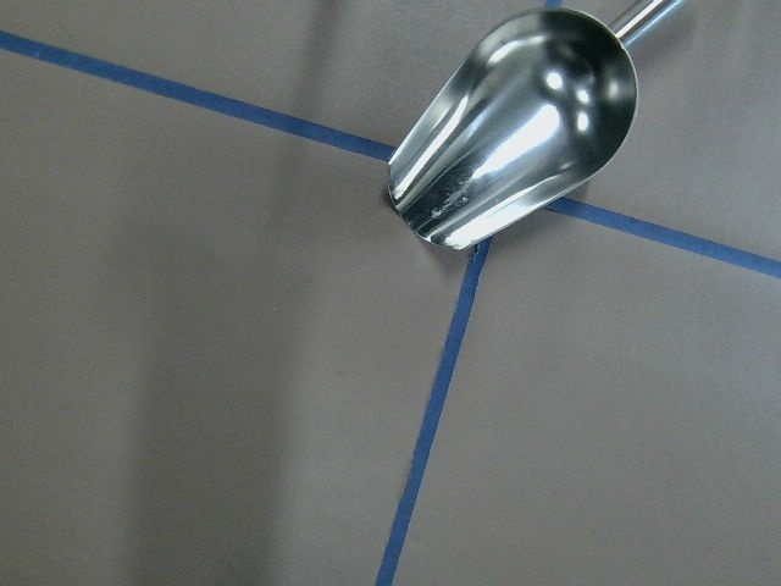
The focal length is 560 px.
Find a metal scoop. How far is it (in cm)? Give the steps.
Position in the image: (525, 123)
Edges: (468, 56), (604, 164)
Size in the image = √((604 − 468)² + (164 − 56)²) = 174 px
Physical size ≈ 9.7 cm
Distance from the camera = focal length × physical size ÷ size in the image = 560 × 9.7 ÷ 174 = 31.2 cm
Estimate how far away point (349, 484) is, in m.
0.35
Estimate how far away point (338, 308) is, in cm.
34.8
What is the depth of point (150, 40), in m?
0.33
